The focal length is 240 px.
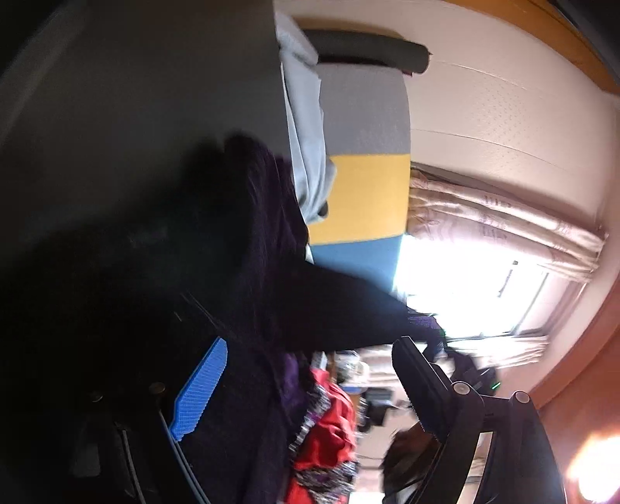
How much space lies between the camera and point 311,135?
615mm

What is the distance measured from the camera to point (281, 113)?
32.1 centimetres

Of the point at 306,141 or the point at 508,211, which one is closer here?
the point at 306,141

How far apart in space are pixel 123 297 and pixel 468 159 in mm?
1412

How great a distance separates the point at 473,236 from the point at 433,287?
64.0 cm

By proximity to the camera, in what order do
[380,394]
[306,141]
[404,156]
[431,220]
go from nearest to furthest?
[306,141] → [404,156] → [431,220] → [380,394]

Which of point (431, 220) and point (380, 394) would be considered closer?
point (431, 220)

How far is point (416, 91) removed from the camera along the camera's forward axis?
0.819 m

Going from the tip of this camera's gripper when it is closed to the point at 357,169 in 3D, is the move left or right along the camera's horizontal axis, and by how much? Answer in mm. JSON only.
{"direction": "right", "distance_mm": 192}

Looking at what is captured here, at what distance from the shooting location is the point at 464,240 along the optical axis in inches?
41.04

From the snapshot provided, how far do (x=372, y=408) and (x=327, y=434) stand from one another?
259.6cm

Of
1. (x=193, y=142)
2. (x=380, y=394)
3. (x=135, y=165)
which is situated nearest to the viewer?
(x=135, y=165)

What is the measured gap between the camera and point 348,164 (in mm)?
863

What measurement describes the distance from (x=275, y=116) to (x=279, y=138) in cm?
3.8

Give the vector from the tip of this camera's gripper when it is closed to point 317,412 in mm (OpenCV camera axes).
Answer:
(21, 297, 355)

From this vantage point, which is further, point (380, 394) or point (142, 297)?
point (380, 394)

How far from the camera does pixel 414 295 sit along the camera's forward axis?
5.380ft

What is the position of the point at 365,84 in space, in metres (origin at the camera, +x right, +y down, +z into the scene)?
(0.216, -0.704, 0.682)

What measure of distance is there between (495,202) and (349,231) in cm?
83.5

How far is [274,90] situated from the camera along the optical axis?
0.282m

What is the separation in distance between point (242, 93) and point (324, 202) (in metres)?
0.702

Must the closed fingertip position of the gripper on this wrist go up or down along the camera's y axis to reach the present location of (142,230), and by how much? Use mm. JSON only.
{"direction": "up", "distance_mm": 56}

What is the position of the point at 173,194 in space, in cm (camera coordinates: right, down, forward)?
(-8.6, -4.8, 12.8)

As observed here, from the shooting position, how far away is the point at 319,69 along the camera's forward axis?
643 millimetres

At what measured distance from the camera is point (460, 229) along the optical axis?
1030 millimetres

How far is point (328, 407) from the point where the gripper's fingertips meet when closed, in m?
0.489

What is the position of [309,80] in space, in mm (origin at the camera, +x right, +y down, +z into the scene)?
(0, -544, 527)
